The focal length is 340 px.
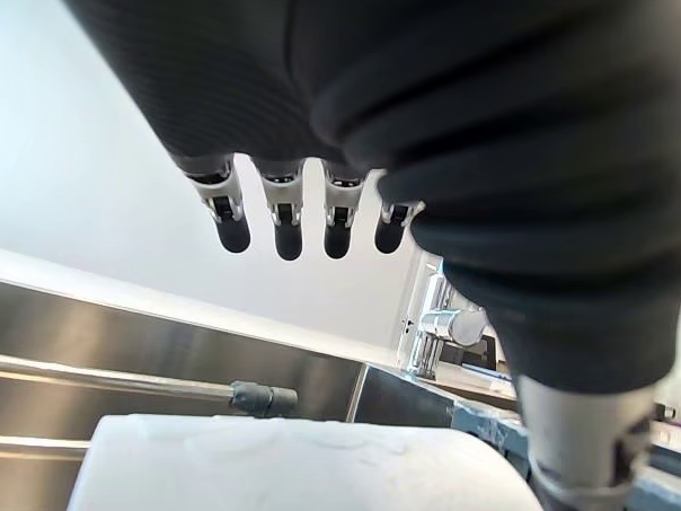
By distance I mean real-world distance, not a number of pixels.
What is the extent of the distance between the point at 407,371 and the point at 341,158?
38.4cm

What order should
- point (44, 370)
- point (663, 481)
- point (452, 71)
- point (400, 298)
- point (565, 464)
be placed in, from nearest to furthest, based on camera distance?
point (452, 71) < point (565, 464) < point (663, 481) < point (44, 370) < point (400, 298)

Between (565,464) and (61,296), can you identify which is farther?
(61,296)

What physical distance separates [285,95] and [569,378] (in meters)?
0.082

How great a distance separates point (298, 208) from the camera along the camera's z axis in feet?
0.580

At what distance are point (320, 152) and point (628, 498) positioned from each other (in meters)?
0.250

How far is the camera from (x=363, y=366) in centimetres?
43.8

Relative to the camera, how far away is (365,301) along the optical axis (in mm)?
534

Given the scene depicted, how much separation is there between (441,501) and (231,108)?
85 millimetres

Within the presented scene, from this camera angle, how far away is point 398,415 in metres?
0.367

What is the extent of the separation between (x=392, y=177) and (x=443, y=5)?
1.20 inches

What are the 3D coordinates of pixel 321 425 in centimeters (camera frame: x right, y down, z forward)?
(-0.3, 2.7, 5.5)

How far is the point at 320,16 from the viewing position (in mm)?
52

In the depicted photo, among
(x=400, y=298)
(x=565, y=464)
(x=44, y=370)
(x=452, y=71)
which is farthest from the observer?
(x=400, y=298)

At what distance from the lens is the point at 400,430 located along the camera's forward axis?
6.4 centimetres

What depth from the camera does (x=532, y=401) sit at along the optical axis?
81 millimetres

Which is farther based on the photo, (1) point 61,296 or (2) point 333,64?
(1) point 61,296

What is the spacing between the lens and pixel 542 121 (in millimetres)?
52

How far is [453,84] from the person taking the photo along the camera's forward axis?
0.178 feet

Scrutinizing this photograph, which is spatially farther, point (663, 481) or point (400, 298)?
point (400, 298)

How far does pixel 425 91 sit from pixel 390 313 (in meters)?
0.510

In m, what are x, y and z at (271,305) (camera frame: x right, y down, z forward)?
(-0.097, 0.069, 0.489)

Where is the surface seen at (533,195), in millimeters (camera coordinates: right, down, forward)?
(32, -10, 57)
